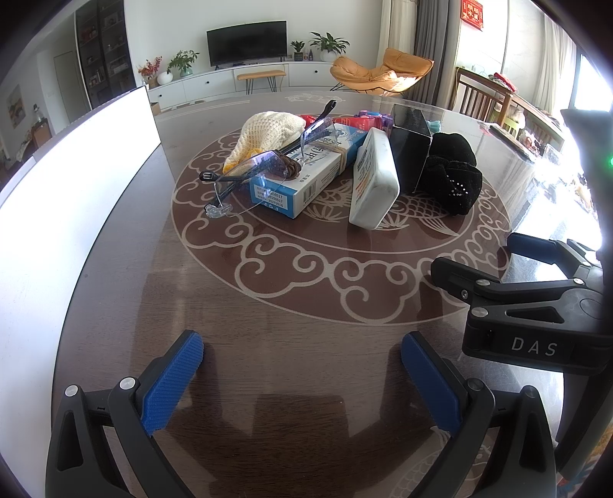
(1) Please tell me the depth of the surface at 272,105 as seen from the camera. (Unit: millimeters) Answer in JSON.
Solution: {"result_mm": 338}
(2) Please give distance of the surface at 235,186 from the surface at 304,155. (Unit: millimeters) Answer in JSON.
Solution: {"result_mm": 67}
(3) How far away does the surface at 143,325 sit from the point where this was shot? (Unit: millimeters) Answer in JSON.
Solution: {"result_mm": 112}
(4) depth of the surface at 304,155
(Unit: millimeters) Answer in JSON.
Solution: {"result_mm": 173}
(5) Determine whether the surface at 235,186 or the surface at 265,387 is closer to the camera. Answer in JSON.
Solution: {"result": "surface at 265,387"}
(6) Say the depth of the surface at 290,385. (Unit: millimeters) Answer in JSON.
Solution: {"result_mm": 98}
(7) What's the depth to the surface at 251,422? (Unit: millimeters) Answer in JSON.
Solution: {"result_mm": 87}
